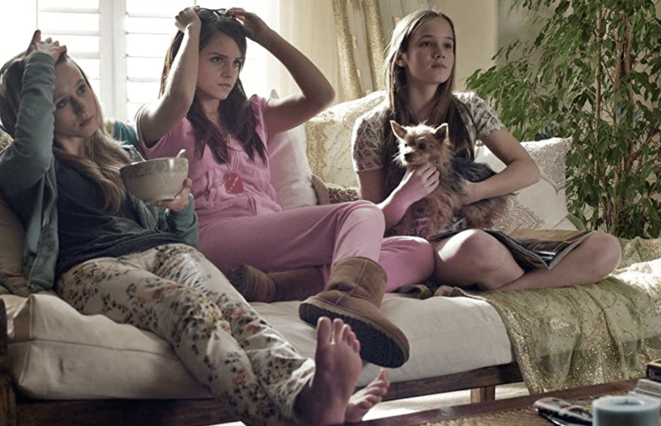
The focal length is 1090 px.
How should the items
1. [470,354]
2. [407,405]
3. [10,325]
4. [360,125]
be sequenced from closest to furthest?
[10,325], [470,354], [360,125], [407,405]

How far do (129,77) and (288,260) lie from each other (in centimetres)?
125

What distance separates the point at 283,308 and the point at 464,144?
732 mm

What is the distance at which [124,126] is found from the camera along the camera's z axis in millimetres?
2632

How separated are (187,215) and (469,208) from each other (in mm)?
752

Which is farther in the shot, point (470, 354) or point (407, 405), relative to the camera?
point (407, 405)

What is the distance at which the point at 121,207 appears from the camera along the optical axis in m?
2.32

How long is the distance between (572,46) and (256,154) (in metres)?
1.33

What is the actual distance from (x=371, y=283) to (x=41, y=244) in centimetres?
67

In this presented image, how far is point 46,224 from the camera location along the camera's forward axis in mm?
2196

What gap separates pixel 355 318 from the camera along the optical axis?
212cm

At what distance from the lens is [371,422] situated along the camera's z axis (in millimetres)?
1639

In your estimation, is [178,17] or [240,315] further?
[178,17]

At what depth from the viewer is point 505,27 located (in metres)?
4.02

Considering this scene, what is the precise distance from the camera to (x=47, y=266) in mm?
2165

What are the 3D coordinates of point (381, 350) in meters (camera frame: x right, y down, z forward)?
(0.10, 0.27, 2.13)

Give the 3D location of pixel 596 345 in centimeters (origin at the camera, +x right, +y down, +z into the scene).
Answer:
(61, 30, 252)

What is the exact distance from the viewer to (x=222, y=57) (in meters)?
2.57

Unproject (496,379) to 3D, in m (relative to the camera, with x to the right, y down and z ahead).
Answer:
(0.36, 0.36, 2.39)

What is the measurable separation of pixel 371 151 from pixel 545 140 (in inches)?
27.4

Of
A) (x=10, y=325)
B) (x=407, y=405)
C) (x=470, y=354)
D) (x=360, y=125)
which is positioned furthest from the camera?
(x=407, y=405)

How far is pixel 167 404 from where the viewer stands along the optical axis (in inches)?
76.8
